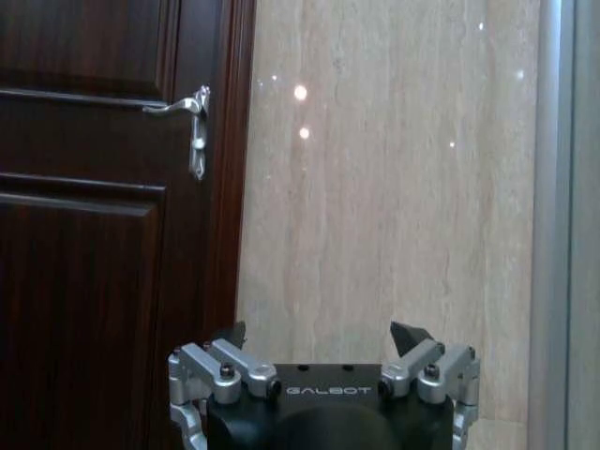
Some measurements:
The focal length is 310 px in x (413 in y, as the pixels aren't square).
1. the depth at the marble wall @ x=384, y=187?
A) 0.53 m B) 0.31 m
A
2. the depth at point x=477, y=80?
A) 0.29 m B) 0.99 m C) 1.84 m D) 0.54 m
D
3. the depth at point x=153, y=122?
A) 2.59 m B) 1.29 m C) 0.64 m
C
